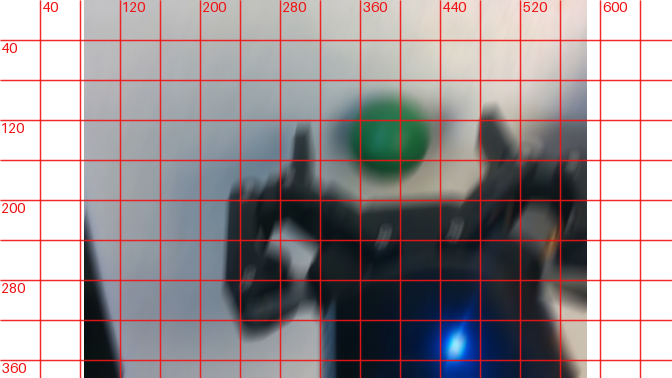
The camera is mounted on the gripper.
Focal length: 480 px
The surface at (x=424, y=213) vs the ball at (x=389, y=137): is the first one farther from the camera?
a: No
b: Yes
a

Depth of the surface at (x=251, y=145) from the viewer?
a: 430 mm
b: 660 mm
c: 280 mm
c

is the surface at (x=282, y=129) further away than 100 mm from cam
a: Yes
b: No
a

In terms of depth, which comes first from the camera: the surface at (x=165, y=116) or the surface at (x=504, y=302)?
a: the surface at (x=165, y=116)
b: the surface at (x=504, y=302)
b

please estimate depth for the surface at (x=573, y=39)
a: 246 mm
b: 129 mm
a

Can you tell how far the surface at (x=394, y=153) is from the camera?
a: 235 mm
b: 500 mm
a

